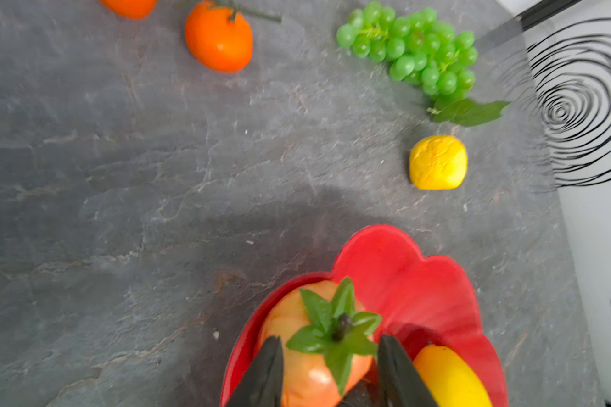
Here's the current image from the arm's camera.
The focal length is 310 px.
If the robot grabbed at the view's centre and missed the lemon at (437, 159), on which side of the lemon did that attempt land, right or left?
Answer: Left.
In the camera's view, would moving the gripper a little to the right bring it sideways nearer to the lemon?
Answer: Yes.
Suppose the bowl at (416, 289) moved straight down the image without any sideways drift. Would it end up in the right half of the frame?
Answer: Yes.
